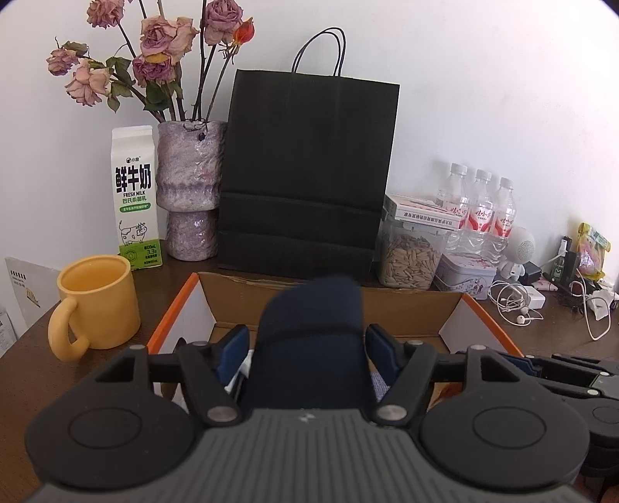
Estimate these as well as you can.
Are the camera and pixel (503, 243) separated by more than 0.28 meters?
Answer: yes
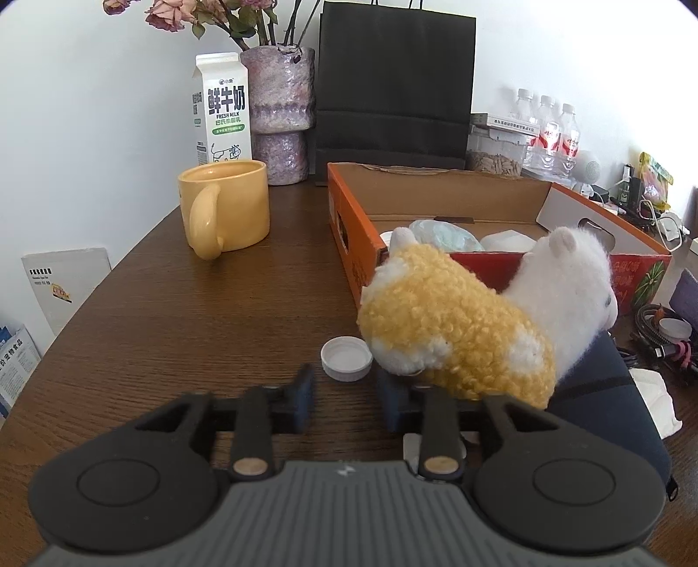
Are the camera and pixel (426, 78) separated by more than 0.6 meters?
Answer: no
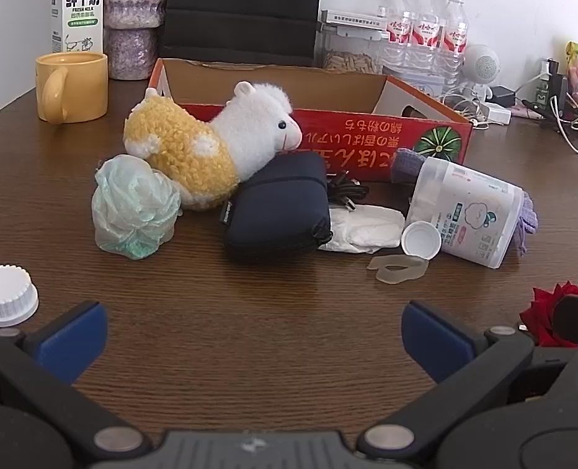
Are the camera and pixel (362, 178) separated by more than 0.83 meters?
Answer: no
